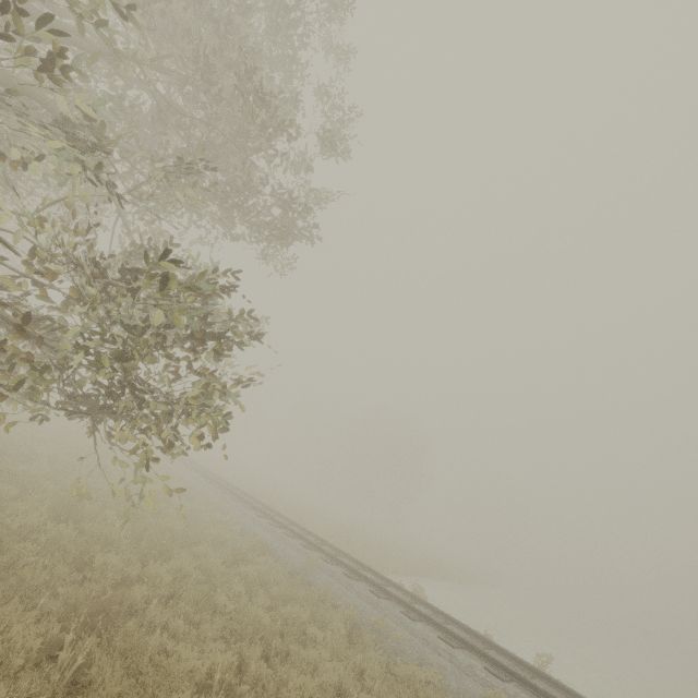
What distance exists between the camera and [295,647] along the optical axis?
649 centimetres

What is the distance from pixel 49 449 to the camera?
42.3ft

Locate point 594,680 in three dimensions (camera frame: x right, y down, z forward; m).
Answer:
(11.36, 15.29, 16.12)

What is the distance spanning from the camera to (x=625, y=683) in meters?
18.6

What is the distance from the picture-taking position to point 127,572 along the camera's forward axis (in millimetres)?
6750

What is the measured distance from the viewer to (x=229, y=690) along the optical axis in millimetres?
4902

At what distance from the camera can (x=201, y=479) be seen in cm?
2056

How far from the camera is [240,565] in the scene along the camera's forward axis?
8.85 metres

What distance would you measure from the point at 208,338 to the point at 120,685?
424 cm

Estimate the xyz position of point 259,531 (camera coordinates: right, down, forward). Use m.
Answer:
(-3.53, 7.16, 13.68)

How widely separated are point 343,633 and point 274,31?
14.4 metres

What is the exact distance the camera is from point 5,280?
14.5 ft

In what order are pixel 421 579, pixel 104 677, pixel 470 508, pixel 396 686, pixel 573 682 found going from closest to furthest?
pixel 104 677
pixel 396 686
pixel 573 682
pixel 421 579
pixel 470 508

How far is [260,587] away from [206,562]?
4.51 ft

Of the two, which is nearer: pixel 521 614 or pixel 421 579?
pixel 421 579

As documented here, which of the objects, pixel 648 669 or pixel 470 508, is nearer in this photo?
pixel 648 669

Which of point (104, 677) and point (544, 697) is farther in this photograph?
point (544, 697)

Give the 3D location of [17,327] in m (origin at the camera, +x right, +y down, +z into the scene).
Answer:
(-4.02, -0.26, 4.24)

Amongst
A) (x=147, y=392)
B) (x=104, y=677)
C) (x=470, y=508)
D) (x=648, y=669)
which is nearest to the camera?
(x=104, y=677)
